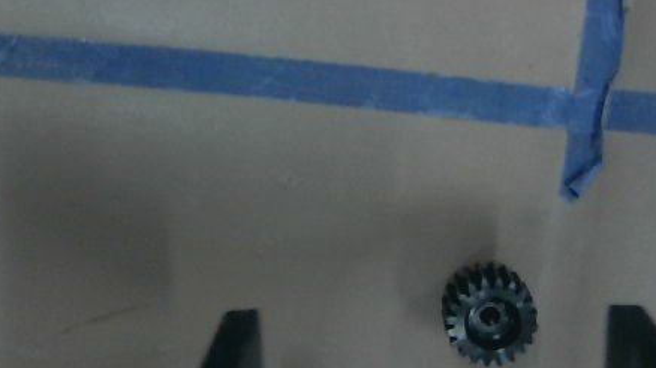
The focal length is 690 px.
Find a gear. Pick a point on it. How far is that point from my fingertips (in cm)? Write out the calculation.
Where the fingertips would meet: pixel (430, 333), depth ≈ 16.0 cm
Gear: pixel (487, 302), depth ≈ 16.3 cm
Ahead = object depth - fingertip depth = 16.3 - 16.0 = 0.3 cm
Right of the fingertips ≈ 1.4 cm
Down from the fingertips ≈ -0.6 cm
Straight-line distance = √(ahead² + right² + down²) = √(0.3² + 1.4² + (-0.6)²) = 1.6 cm
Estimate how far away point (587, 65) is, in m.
0.165
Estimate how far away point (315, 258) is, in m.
0.170
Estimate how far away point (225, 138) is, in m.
0.166
